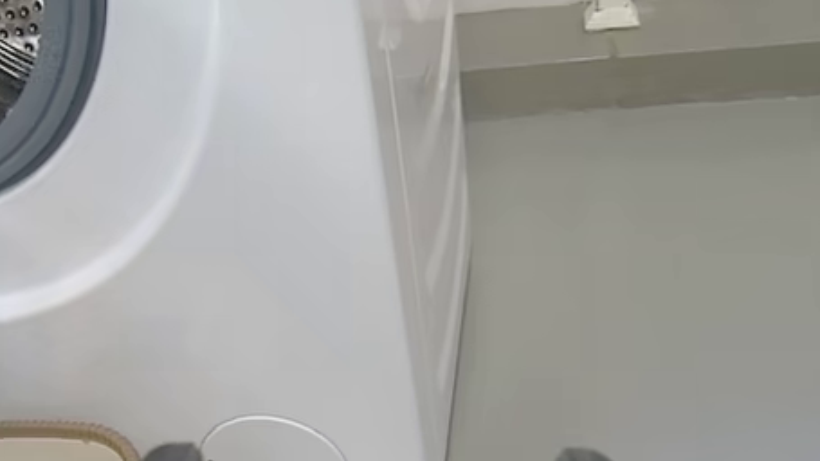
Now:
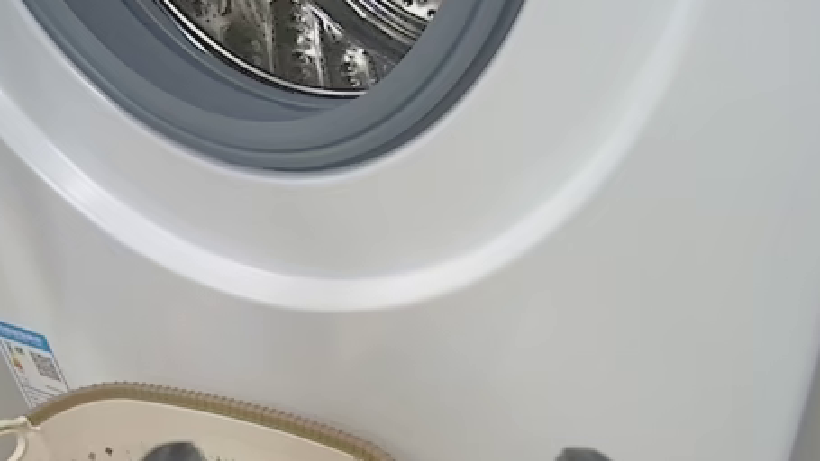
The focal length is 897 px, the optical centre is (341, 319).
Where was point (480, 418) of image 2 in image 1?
[175, 378]
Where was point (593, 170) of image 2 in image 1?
[192, 146]
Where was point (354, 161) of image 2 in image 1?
[7, 183]
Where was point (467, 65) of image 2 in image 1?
[74, 90]
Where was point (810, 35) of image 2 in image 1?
[296, 14]
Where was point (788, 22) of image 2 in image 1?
[280, 8]
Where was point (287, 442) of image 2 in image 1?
[21, 452]
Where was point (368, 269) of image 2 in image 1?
[49, 275]
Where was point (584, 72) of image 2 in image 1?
[164, 73]
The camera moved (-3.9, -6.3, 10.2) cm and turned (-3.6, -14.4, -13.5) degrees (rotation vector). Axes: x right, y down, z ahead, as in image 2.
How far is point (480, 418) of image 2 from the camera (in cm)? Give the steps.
Match in image 1: (175, 378)
Lens distortion: small
Without the rotation = (175, 378) rotated by (3.6, 14.4, 13.5) degrees = (398, 308)
Parallax in y = 308 - 418 = -110 px
Pixels from centre = 308 - 319 = -11 px
Depth = (focal length * move down - pixels from centre * move ahead) / parallax = (897 * (-6.3) - (-11) * 10.2) / (-110) = (-5651.1 - (-112.2)) / (-110) = -5538.9 / (-110) = 50.4 cm
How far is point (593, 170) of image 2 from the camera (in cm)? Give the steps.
Match in image 1: (192, 146)
Lens distortion: small
Without the rotation = (192, 146) rotated by (3.6, 14.4, 13.5) degrees = (468, 84)
Parallax in x = 468 - 593 = -125 px
Pixels from centre = 468 - 341 = 127 px
Depth = (focal length * move right - pixels from centre * move ahead) / parallax = (897 * (-3.9) - 127 * 10.2) / (-125) = (-3498.3 - 1295.4) / (-125) = -4793.7 / (-125) = 38.3 cm
